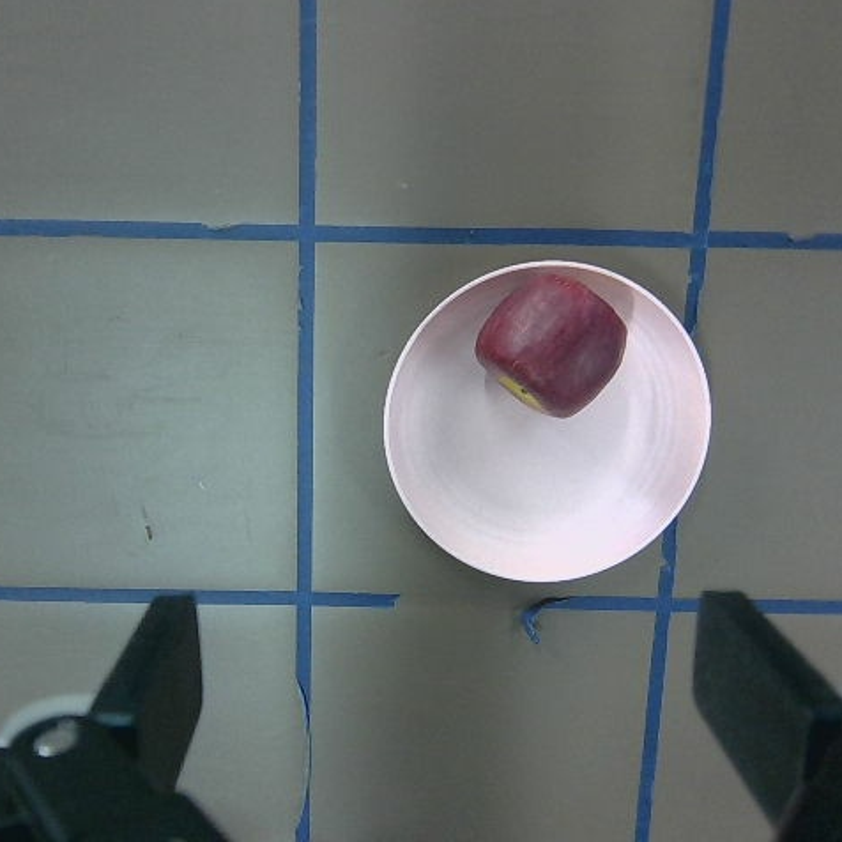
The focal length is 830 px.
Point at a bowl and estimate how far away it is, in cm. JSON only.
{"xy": [531, 496], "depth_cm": 52.5}
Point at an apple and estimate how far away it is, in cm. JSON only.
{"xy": [554, 338], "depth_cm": 43.7}
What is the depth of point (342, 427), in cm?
52.2
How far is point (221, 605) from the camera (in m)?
0.546
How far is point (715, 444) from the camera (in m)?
0.524
